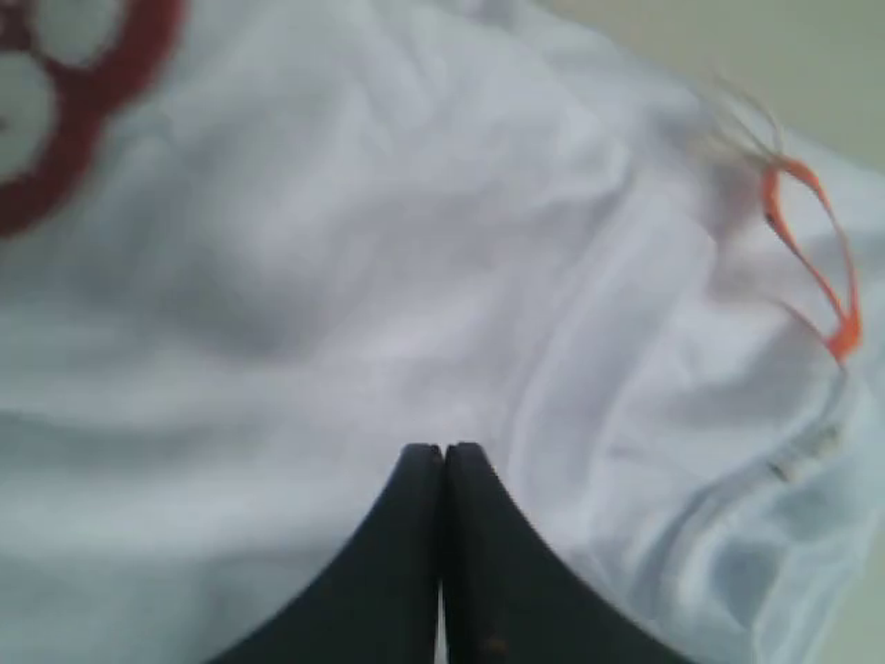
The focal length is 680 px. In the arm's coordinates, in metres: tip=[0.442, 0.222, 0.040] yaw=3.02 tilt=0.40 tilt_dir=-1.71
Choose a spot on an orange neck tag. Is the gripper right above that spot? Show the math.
Orange neck tag: at (813, 263)
Going straight down, the gripper lands at: (431, 434)
Gap right in the image ≈ 0.106 m
Gap up in the image ≈ 0.049 m
Image right, in the arm's axes = (cos(yaw), sin(yaw)) = (cos(3.02), sin(3.02)) = (-0.993, 0.121)
Image up, in the arm's axes = (-sin(yaw), cos(yaw)) = (-0.121, -0.993)
Move = gap right × image right + gap up × image up = 0.106 × (-0.993, 0.121) + 0.049 × (-0.121, -0.993) = (-0.111, -0.036) m
New position = tip + move = (0.442, 0.222) + (-0.111, -0.036) = (0.331, 0.186) m
Distance to move = √((-0.111)² + (-0.036)²) = 0.117 m
Lined up (within 0.02 m)? 0.117 ≥ 0.02, so no
